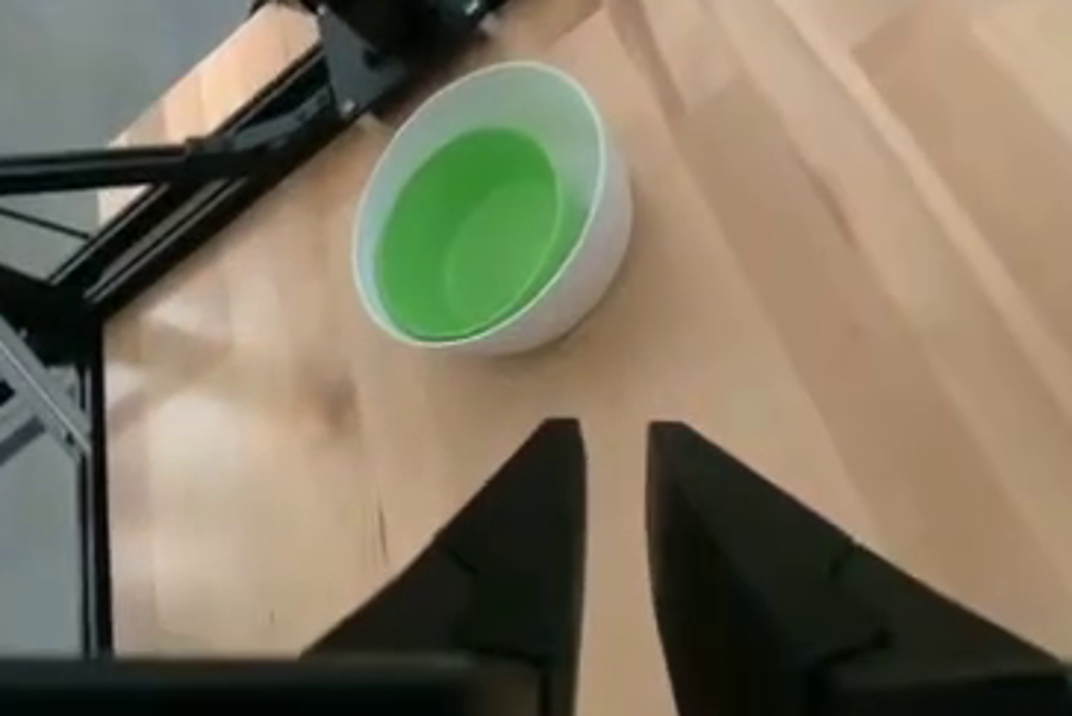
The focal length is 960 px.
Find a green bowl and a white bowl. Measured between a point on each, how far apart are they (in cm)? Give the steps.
Green bowl: pixel (481, 231), depth: about 54.7 cm
White bowl: pixel (525, 98), depth: about 51.7 cm
Difference in the image plane: about 7.4 cm
Depth difference = 54.7 - 51.7 = 3.0 cm
Distance = sqrt(difference in the image plane^2 + depth difference^2) = sqrt(7.4^2 + 3.0^2) = 8.0 cm
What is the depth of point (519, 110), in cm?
52.2
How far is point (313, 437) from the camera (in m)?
0.58
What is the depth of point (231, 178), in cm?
67.7
